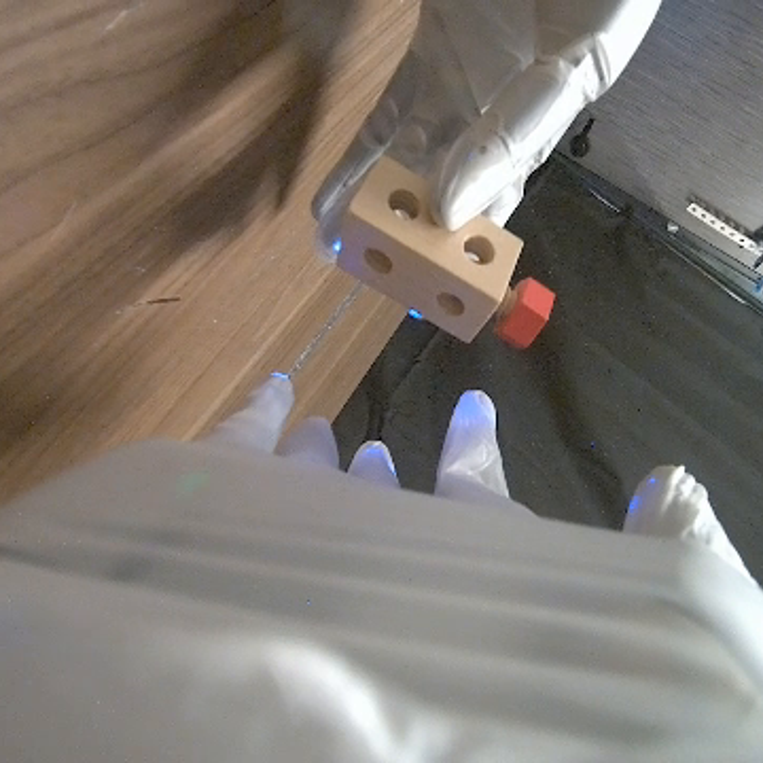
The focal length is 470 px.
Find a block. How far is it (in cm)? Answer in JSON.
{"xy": [431, 253], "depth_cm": 16.7}
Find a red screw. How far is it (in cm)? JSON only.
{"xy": [526, 312], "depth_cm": 18.3}
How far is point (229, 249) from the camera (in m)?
0.251
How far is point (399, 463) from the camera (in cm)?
70.2
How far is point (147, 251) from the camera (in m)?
0.199
